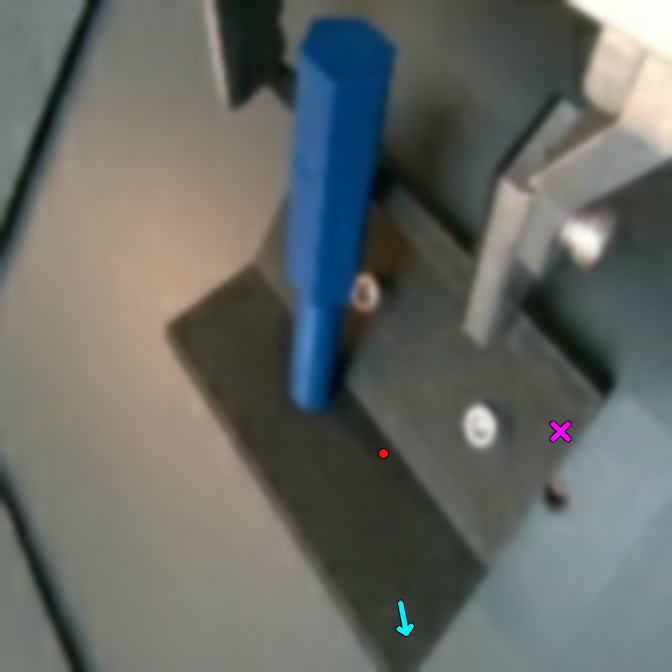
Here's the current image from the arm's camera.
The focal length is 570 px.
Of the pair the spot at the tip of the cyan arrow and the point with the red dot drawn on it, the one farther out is the point with the red dot drawn on it.
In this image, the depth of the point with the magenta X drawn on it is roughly 0.171 m.
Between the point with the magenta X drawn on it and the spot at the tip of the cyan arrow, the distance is 0.063 m.
